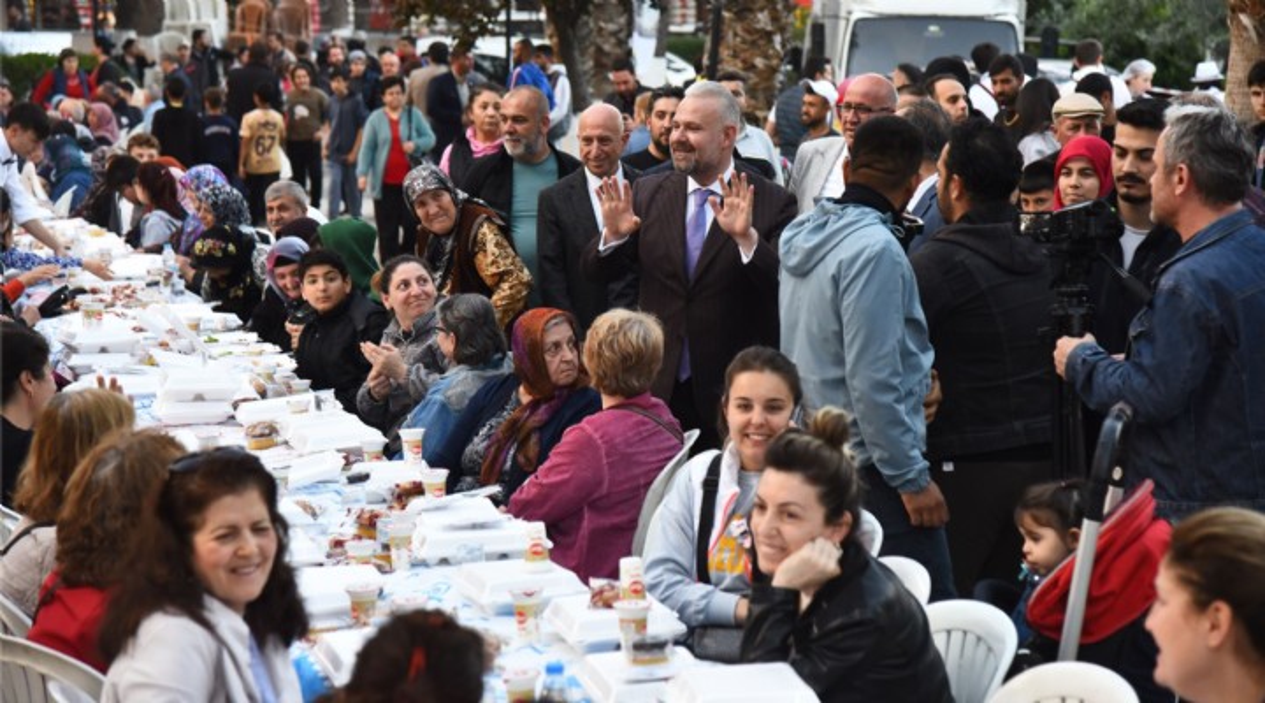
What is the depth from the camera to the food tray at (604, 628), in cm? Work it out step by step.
Edges: (546, 624), (684, 624)
Physical size across the line of sight ≈ 32.6 cm
Apparent size = 684 − 546 = 138 px
Focal length ≈ 1800 px
Distance = focal length × physical size ÷ apparent size = 1800 × 32.6 ÷ 138 = 425.2 cm
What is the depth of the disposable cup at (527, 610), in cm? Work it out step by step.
Edges: (526, 586), (531, 640)
Physical size across the line of sight ≈ 13.4 cm
Apparent size = √((531 − 526)² + (640 − 586)²) = 54 px
Distance = focal length × physical size ÷ apparent size = 1800 × 13.4 ÷ 54 = 446.7 cm
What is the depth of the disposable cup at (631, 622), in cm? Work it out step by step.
Edges: (630, 599), (630, 650)
Physical size across the line of sight ≈ 11.6 cm
Apparent size = 650 − 599 = 51 px
Distance = focal length × physical size ÷ apparent size = 1800 × 11.6 ÷ 51 = 409.4 cm
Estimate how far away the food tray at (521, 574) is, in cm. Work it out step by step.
Edges: (459, 591), (581, 581)
Physical size across the line of sight ≈ 31.8 cm
Apparent size = √((581 − 459)² + (591 − 581)²) = 122 px
Distance = focal length × physical size ÷ apparent size = 1800 × 31.8 ÷ 122 = 469.2 cm
